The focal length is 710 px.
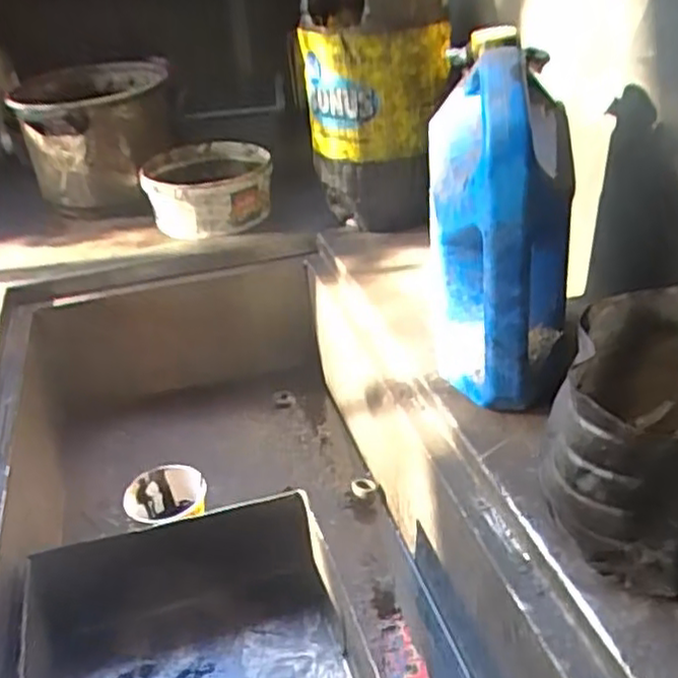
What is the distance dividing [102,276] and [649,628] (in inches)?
31.88

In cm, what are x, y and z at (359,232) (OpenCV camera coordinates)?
(3.0, -15.4, 103.0)

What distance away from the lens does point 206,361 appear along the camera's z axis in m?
1.25

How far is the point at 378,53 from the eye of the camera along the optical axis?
2.804ft

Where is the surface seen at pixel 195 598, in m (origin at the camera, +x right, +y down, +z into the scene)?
(-0.143, 0.259, 0.706)

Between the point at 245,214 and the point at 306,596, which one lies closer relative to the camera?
the point at 306,596

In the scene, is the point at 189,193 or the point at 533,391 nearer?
the point at 533,391

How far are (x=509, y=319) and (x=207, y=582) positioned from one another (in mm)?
395

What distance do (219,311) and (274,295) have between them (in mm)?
135

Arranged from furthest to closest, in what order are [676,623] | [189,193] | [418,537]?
[189,193] > [418,537] > [676,623]

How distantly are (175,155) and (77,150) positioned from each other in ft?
0.50

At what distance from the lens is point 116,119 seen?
1.05 metres

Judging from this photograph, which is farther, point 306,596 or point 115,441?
point 115,441

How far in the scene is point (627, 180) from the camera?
2.322ft

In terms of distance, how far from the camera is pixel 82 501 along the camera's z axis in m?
0.89

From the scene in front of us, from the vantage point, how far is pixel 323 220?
1.11 m

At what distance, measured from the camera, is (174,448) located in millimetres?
1003

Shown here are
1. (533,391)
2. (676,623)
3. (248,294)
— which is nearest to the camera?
(676,623)

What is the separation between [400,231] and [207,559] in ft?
1.81

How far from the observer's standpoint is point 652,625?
18.48 inches

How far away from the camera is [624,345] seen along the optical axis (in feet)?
1.79

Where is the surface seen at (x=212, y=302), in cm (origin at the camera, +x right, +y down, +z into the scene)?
(-20.9, -6.0, 117.4)

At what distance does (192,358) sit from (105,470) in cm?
35.2
